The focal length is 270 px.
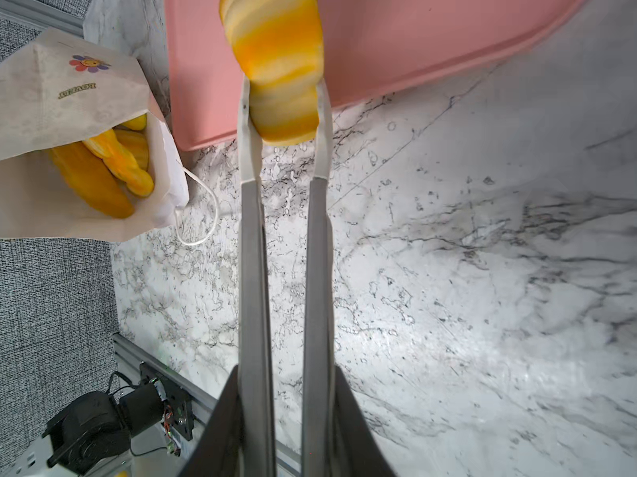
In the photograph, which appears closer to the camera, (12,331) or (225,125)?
(225,125)

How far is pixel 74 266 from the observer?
0.597 meters

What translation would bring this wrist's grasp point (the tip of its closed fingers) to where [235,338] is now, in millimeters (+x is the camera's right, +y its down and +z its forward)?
(-92, 67, 226)

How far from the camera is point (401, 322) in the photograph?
0.645ft

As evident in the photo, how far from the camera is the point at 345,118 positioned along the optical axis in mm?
203

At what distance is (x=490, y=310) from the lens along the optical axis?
6.52 inches

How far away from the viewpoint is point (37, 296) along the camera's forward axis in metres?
0.545

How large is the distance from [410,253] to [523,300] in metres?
0.061

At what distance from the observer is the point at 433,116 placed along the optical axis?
16.9cm

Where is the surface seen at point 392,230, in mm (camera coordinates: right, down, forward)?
(50, -6, 193)

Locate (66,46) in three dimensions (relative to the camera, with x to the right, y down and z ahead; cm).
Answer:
(-30.0, -21.4, 28.1)

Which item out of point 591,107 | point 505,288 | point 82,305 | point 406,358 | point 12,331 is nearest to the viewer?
point 591,107

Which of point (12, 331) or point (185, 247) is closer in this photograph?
point (185, 247)

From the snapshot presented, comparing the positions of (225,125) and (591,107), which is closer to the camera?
(591,107)

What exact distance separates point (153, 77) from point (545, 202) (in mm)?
485

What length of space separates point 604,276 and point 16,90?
18.72 inches

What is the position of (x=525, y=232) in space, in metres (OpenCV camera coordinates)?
(0.107, -0.003, 0.152)

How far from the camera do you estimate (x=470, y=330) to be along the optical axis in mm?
173

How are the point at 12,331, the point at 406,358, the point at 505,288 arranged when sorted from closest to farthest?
1. the point at 505,288
2. the point at 406,358
3. the point at 12,331

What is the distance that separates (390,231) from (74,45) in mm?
419

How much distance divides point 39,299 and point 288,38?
0.787 m

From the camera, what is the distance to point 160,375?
18.39 inches

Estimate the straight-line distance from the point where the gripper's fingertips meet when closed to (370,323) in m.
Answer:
0.127

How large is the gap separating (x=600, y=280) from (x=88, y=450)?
0.557 m

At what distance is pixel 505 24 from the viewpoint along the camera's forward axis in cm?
14.5

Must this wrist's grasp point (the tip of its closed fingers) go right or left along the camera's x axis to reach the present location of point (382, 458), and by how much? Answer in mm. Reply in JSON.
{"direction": "right", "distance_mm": 23}

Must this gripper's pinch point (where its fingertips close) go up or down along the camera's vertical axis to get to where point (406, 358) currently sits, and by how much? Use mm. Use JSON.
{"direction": "down", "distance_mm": 32}
